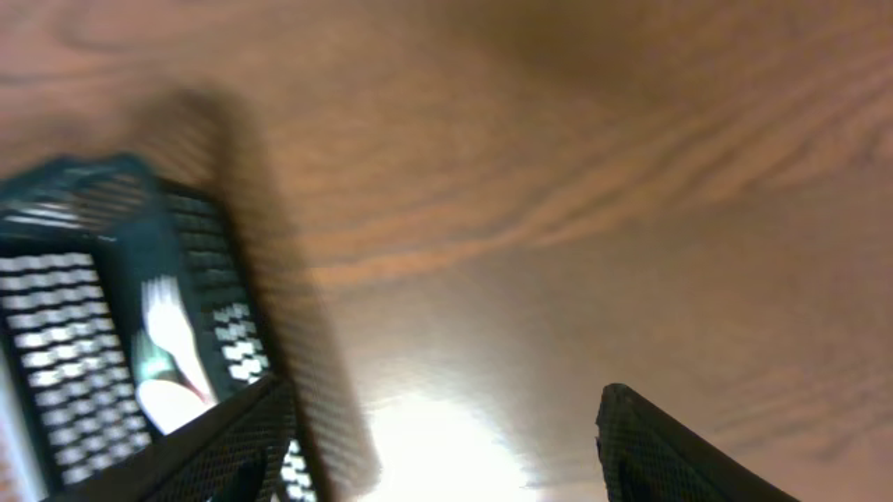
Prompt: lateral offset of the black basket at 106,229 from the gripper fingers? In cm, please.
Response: left 24.7 cm

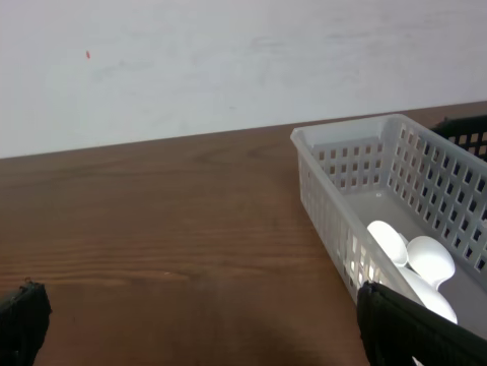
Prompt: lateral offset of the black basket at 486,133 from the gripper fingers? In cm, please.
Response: right 30.7 cm

